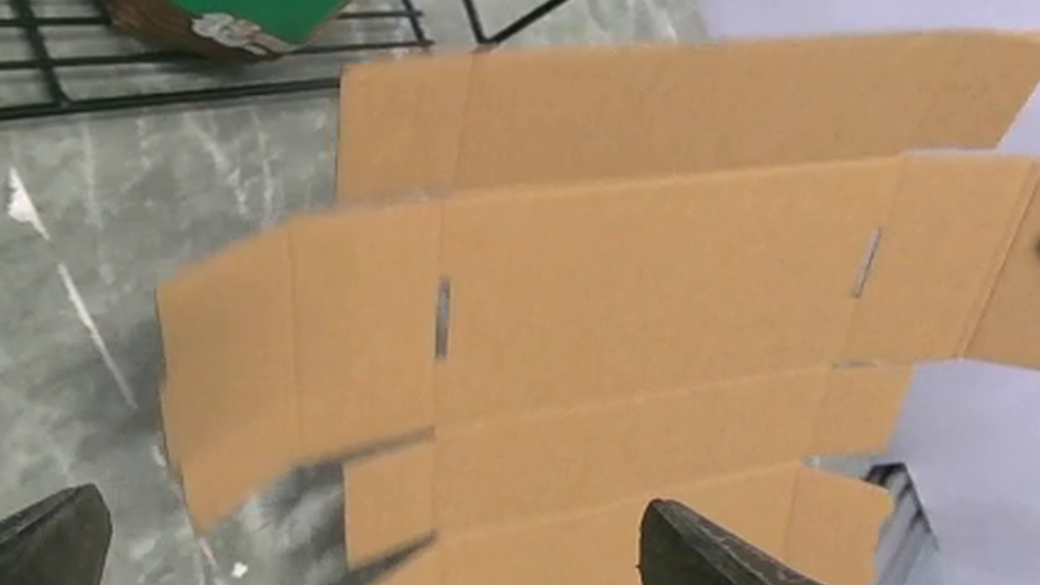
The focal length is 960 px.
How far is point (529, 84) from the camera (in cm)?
27.7
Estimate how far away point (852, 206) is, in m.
0.346
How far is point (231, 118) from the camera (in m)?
0.423
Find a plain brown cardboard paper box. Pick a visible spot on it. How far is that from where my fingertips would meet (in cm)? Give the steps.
Where the fingertips would meet: pixel (367, 516), depth ≈ 14.9 cm
Plain brown cardboard paper box: pixel (688, 260), depth ≈ 33.7 cm
Forward = object depth - fingertip depth = 33.7 - 14.9 = 18.8 cm
Right of the fingertips ≈ 10.6 cm
Down from the fingertips ≈ -6.8 cm
Distance = √(forward² + right² + down²) = √(18.8² + 10.6² + (-6.8)²) = 22.6 cm
